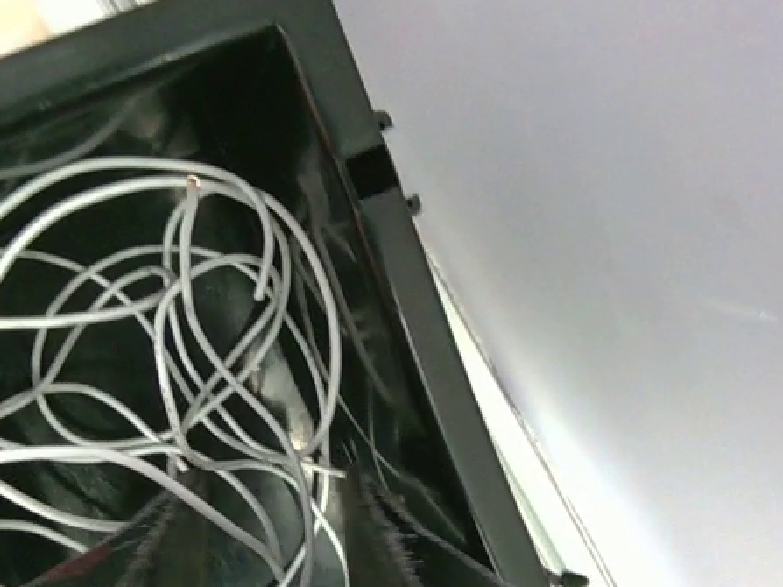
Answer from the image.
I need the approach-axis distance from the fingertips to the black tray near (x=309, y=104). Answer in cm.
~2.1 centimeters
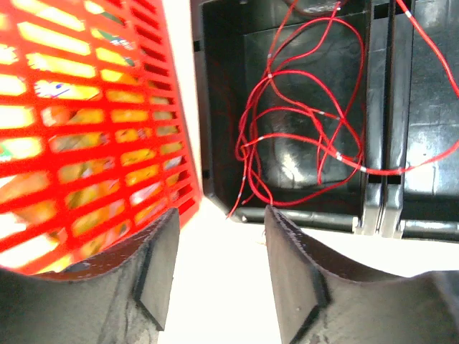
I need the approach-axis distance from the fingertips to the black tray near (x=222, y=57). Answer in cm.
~12.4 centimeters
